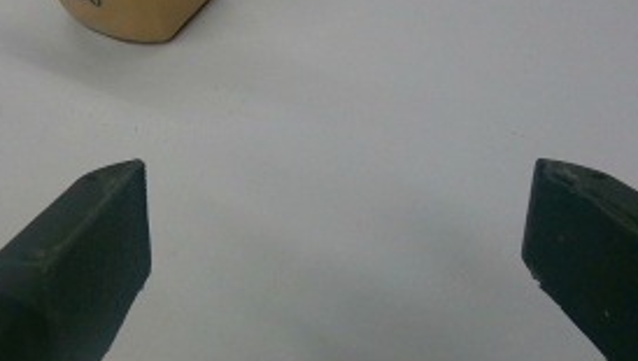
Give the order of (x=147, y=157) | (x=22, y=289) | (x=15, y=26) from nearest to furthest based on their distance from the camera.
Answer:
1. (x=22, y=289)
2. (x=147, y=157)
3. (x=15, y=26)

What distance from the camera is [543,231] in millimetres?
94

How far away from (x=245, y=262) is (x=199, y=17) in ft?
0.448

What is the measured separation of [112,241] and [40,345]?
0.020 meters

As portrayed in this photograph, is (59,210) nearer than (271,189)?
Yes

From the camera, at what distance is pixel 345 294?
0.538 feet

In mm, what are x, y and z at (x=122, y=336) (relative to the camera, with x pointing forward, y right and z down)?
(161, -63, 50)

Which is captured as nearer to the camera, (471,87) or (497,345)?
(497,345)

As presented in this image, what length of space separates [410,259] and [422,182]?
0.030 m

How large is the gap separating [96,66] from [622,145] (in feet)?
0.736

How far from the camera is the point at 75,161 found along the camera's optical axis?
0.665ft

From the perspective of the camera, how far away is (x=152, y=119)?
21.1cm

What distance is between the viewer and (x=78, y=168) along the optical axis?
0.657 ft

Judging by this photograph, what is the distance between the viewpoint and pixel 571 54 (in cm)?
21.3

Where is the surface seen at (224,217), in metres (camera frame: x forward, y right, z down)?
(0.183, -0.034, 0.013)

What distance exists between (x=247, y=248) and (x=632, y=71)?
0.165m

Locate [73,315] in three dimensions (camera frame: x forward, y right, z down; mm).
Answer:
(69, -34, 19)

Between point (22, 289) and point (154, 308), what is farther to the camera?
point (154, 308)

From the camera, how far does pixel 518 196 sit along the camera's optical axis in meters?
0.178

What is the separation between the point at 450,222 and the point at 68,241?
5.24 inches

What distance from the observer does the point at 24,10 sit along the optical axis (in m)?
0.265

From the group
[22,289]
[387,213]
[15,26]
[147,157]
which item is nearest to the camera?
[22,289]

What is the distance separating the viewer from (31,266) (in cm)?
6.2
